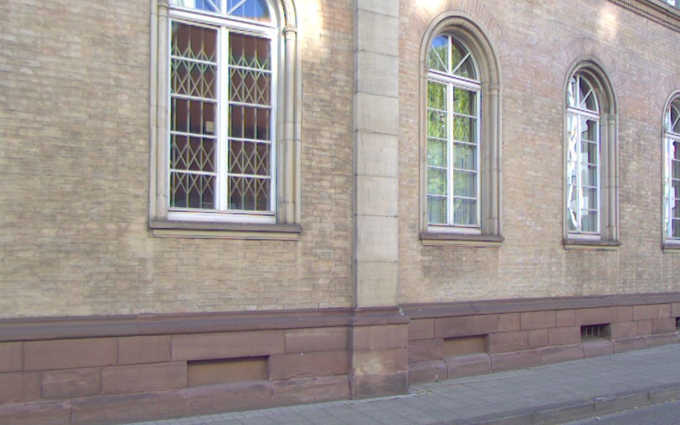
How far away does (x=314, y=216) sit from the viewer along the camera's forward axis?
678 cm

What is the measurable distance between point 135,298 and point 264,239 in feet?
4.53

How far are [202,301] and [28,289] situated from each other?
1517mm

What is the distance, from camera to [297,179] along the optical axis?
674 centimetres

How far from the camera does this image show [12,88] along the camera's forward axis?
559 centimetres

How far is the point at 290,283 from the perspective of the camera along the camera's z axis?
6.62m

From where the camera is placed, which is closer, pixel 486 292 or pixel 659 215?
pixel 486 292

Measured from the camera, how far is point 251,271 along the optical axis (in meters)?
6.42

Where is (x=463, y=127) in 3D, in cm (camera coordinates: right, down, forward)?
(180, -117, 908)

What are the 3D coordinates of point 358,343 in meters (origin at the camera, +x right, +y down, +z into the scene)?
(0.20, 1.36, 6.73)

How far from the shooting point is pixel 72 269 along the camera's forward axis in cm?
571

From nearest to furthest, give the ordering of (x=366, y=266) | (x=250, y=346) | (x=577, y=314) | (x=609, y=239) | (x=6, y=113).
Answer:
(x=6, y=113), (x=250, y=346), (x=366, y=266), (x=577, y=314), (x=609, y=239)

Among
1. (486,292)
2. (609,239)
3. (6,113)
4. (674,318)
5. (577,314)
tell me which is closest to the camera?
(6,113)

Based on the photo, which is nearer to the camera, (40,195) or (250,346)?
(40,195)

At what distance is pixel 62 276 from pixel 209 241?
1.36 m

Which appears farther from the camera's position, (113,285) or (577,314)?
(577,314)

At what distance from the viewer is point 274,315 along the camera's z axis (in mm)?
6523

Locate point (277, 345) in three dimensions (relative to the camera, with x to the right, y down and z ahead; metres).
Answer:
(-0.65, 1.32, 6.44)

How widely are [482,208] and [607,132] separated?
3314 millimetres

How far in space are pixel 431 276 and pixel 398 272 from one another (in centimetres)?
57

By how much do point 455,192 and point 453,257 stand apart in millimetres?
906

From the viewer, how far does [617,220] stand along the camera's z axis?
10558 millimetres

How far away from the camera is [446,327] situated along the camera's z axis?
7956 mm
